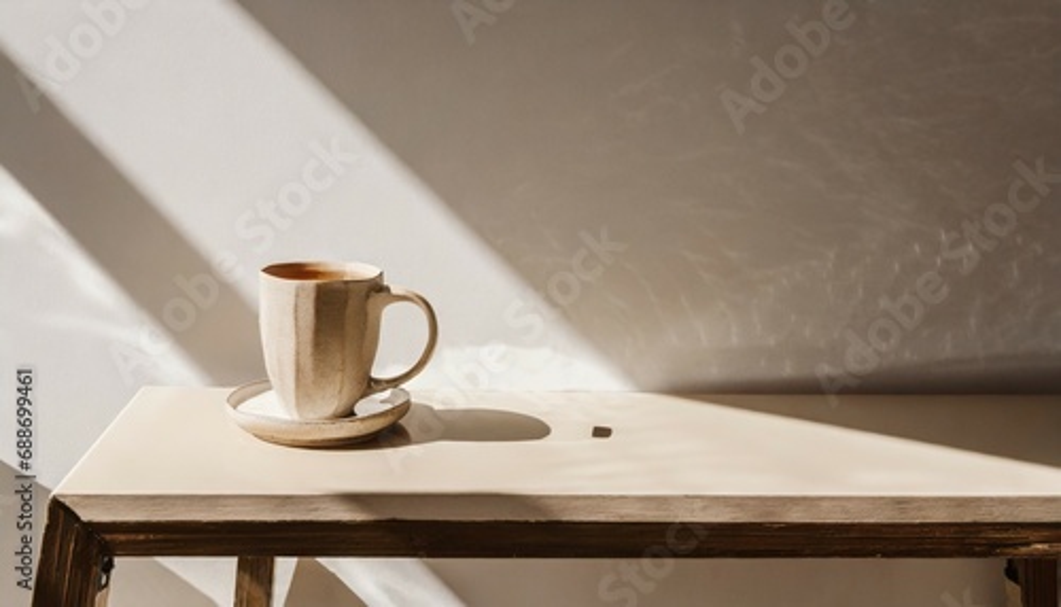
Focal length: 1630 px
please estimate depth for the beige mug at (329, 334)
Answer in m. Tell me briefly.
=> Looks like 1.19 m.
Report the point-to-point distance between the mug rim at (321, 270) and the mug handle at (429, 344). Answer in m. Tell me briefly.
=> Around 0.11 m, point to point.
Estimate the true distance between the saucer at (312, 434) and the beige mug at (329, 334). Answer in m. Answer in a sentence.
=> I get 0.08 m.
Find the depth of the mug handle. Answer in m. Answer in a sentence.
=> It's 1.24 m away.
